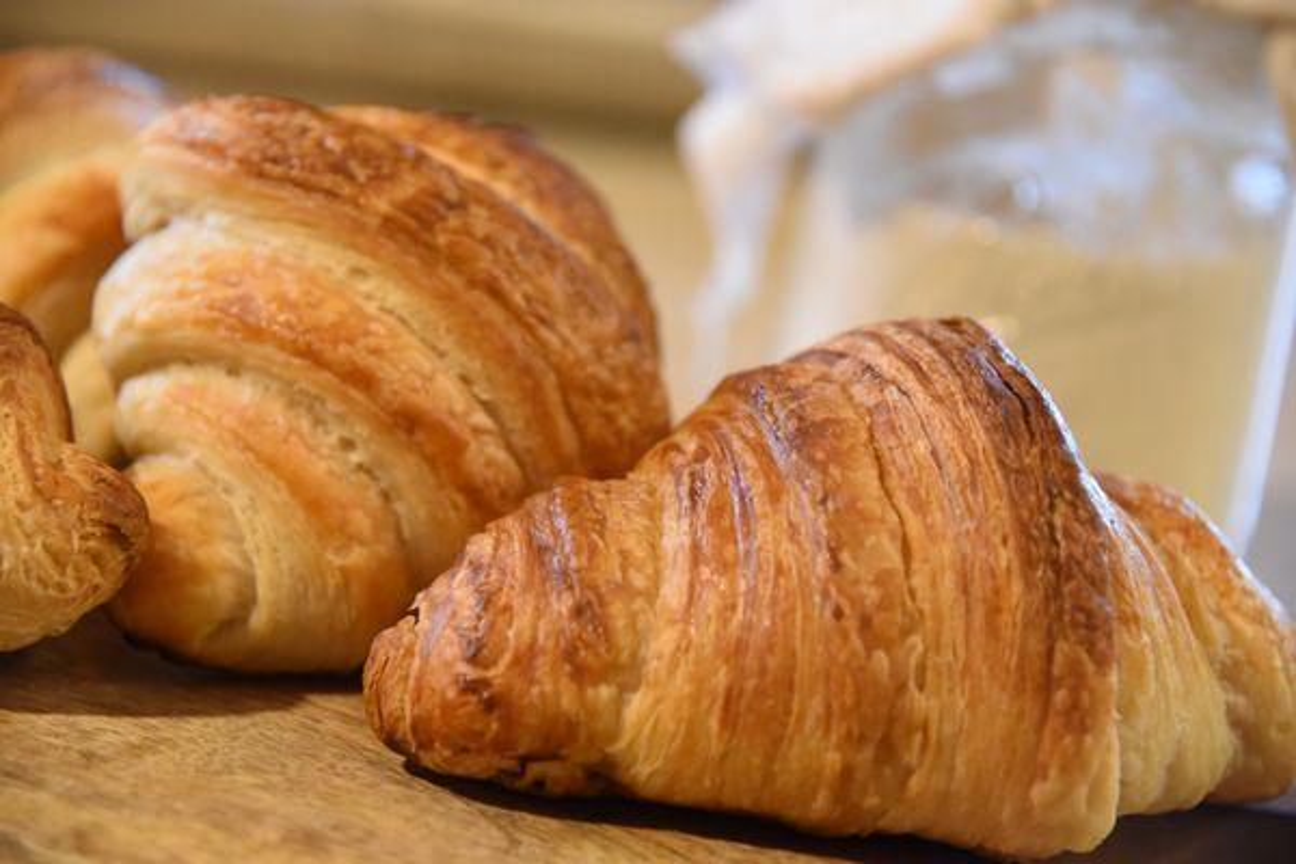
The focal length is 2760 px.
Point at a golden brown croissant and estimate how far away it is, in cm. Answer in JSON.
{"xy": [351, 366], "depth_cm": 43.4}
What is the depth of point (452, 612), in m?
0.402
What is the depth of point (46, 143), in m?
0.496
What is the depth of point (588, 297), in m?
0.453
